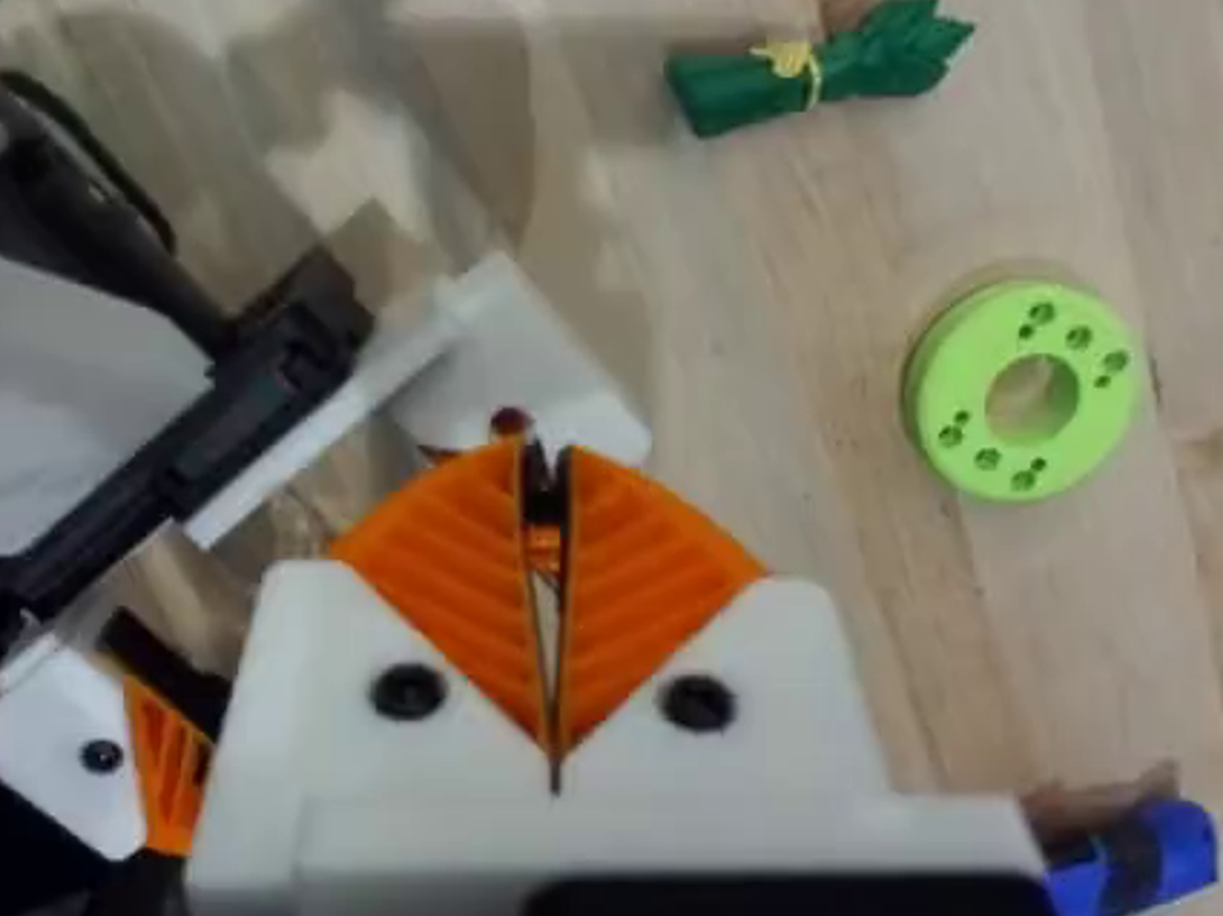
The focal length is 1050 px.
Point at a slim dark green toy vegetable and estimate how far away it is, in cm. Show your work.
Location: (879, 58)
Opposite edges: (680, 105), (971, 28)
Size in pixels = √((971 − 680)² + (105 − 28)²) = 301 px
Physical size ≈ 10.0 cm
Depth = focal length × physical size / size in pixels = 1050 × 10.0 / 301 = 34.9 cm
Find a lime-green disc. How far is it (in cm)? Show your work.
Location: (1020, 374)
Opposite edges: (926, 453), (1121, 322)
Size in pixels = √((1121 − 926)² + (453 − 322)²) = 235 px
Physical size ≈ 8.8 cm
Depth = focal length × physical size / size in pixels = 1050 × 8.8 / 235 = 39.3 cm
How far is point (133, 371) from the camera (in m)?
0.19
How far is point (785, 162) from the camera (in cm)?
39.4
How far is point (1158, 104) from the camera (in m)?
0.40
